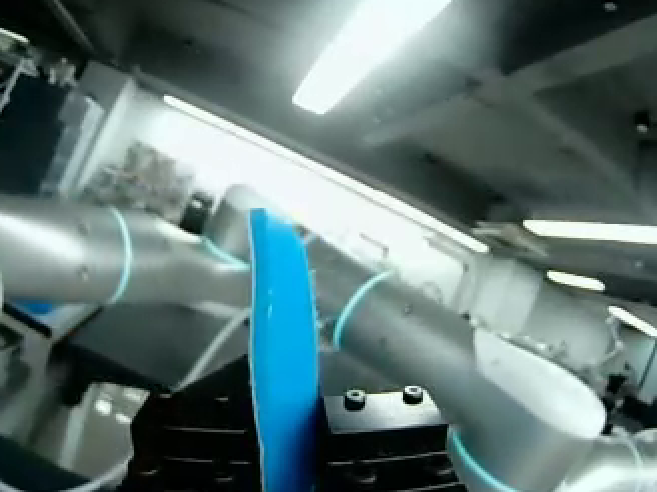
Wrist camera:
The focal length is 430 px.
**Which is at less depth: pixel 571,107 or pixel 261,161?**
pixel 571,107

**Report the depth value at pixel 185,193. Give it in m.**
4.91 metres

**Compute the depth of pixel 243,65 in camera coordinates. Give it in m.**
4.56 metres

**Which is the more distant of pixel 621,119 and pixel 539,157?**
pixel 539,157

**Can you estimate how far pixel 571,107 is from pixel 185,193 (m)?**
4.26 metres

